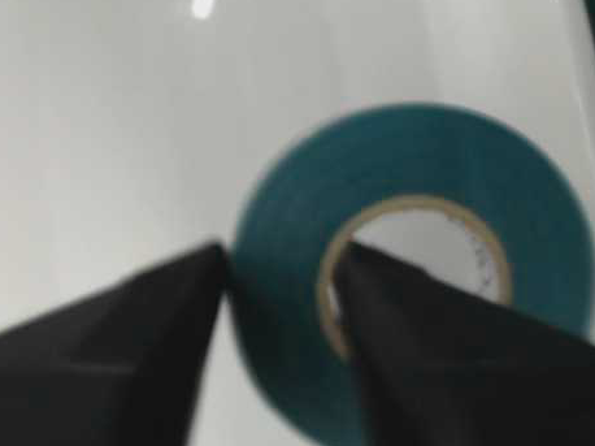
[request] Calculate the distance from point (209, 320) to point (335, 258).
a: 14 mm b: 25 mm
[reply] b: 25 mm
[request] Which is the more faraway one, point (476, 333) or point (209, 320)?
a: point (476, 333) b: point (209, 320)
[reply] b: point (209, 320)
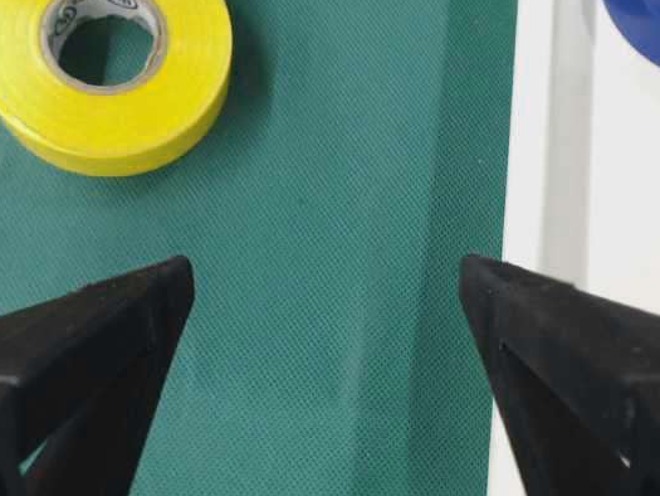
[request] Calculate the distance from the yellow tape near (102, 48) to point (338, 341).
a: 61 mm b: 116 mm
[reply] b: 116 mm
[request] Which is the more faraway one, point (88, 442) or point (497, 37)?
a: point (497, 37) b: point (88, 442)
[reply] a: point (497, 37)
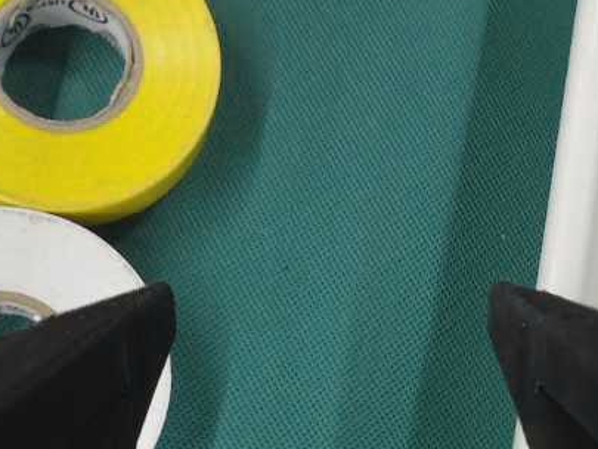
[request] Calculate the distance from the yellow roll near (61, 61) to point (115, 412).
a: 68 mm b: 140 mm c: 287 mm d: 589 mm
[reply] b: 140 mm
[request] Which is the more faraway one, point (498, 334) or point (371, 334)?
a: point (498, 334) b: point (371, 334)
[reply] b: point (371, 334)
